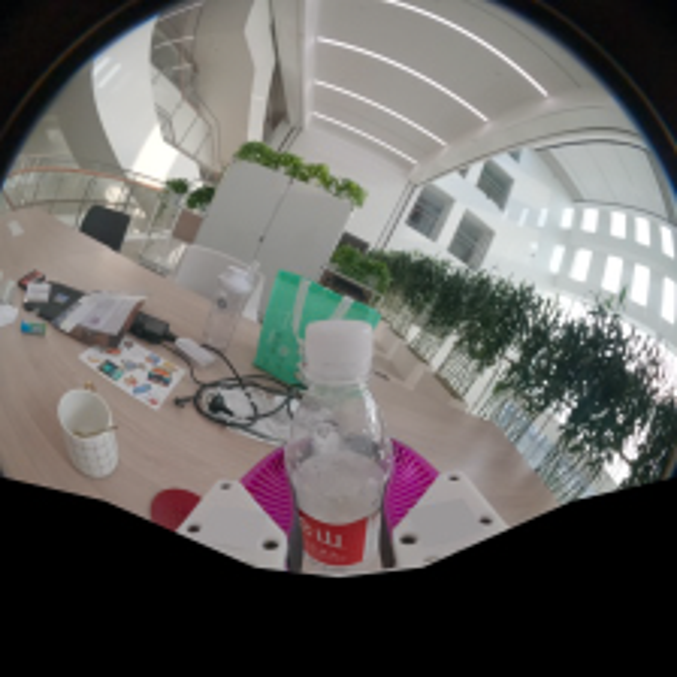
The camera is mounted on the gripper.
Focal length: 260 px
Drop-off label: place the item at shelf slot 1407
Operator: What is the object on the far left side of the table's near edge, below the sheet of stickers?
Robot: It is a white cup with a grid pattern.
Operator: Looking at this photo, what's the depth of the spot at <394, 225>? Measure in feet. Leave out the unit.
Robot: 21.8
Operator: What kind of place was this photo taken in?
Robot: a bright, modern indoor atrium
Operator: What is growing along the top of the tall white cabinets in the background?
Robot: leafy green plants
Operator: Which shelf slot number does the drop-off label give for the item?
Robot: slot 1407
